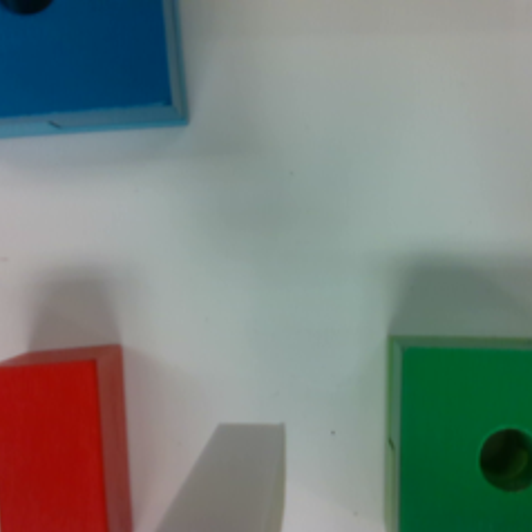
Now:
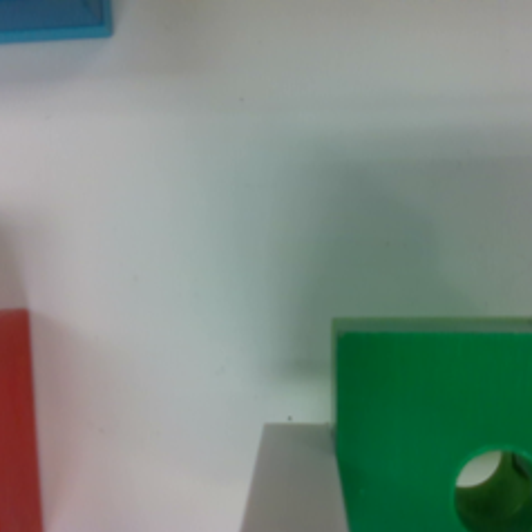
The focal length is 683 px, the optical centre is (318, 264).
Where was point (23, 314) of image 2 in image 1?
[118, 348]
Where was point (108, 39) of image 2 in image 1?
[185, 126]
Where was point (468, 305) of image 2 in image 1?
[478, 337]
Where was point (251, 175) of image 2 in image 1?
[299, 233]
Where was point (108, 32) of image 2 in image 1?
[185, 122]
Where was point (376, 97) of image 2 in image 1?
[400, 169]
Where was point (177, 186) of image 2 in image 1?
[240, 243]
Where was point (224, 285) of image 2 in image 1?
[278, 323]
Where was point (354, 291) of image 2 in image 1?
[384, 327]
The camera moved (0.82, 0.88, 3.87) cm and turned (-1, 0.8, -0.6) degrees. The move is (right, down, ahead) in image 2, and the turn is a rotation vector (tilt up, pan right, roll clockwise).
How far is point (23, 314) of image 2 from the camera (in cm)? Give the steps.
In image 1: (118, 348)
Lens distortion: small
Without the rotation = (118, 348) rotated by (1, -0.8, 0.6) degrees = (107, 334)
Parallax in x = 107 − 23 = 84 px
Pixels from centre = 107 − 318 = -211 px
Depth = (focal length × move right − pixels from centre × move ahead) / parallax = (683 × 0.82 − (-211) × 3.87) / 84 = (560.06 − (-816.57)) / 84 = 1376.63 / 84 = 16.4 cm
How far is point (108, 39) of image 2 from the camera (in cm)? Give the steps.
In image 1: (185, 126)
Lens distortion: small
Without the rotation = (185, 126) rotated by (1, -0.8, 0.6) degrees = (176, 112)
Parallax in y = 112 − 39 = 73 px
Pixels from centre = 112 − 264 = -152 px
Depth = (focal length × move down − pixels from centre × move ahead) / parallax = (683 × 0.88 − (-152) × 3.87) / 73 = (601.04 − (-588.24)) / 73 = 1189.28 / 73 = 16.3 cm
